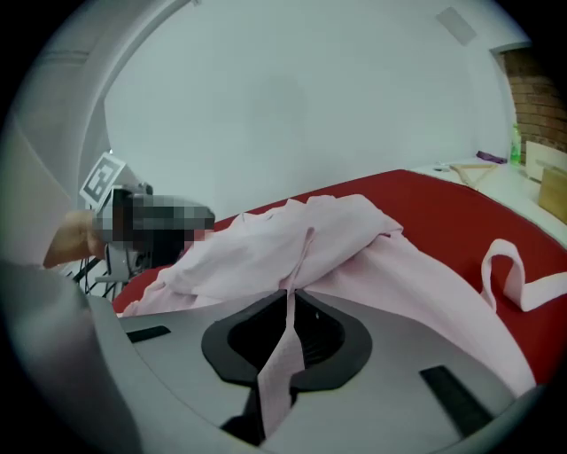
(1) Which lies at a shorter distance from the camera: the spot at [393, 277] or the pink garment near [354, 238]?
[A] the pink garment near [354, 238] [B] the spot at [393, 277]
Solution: B
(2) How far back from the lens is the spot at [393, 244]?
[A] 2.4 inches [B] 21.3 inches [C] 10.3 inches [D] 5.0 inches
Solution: D
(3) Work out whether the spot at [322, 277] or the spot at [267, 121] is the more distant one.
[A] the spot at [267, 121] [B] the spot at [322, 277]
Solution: A
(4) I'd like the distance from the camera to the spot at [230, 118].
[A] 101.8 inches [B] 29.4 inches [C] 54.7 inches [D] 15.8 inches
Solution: D
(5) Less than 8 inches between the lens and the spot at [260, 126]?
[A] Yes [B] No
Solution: B
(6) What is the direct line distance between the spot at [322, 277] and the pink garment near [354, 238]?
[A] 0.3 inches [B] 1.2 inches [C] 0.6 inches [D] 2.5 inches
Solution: D
